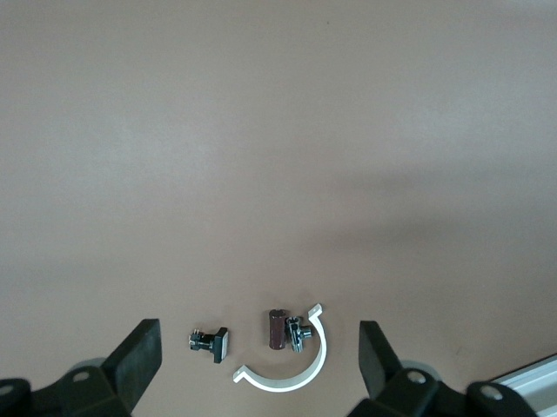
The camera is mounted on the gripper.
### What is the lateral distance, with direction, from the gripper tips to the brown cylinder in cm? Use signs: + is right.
0.3

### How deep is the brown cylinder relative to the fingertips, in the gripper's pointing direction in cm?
38.7

